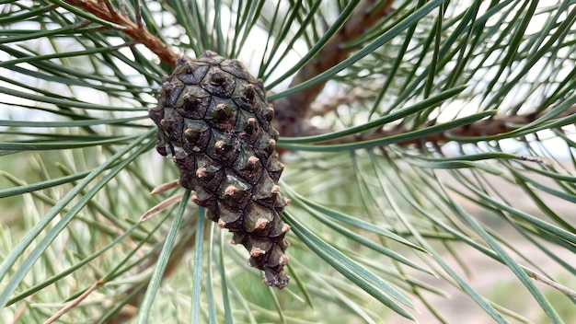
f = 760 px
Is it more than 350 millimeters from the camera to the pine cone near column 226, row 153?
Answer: No
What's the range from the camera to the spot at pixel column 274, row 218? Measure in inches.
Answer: 5.9 inches
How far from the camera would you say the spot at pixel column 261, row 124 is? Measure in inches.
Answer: 5.9 inches
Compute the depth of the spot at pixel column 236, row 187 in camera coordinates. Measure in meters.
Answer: 0.146 meters
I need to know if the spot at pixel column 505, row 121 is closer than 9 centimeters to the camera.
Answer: No
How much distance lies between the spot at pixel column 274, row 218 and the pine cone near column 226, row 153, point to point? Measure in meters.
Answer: 0.017 meters
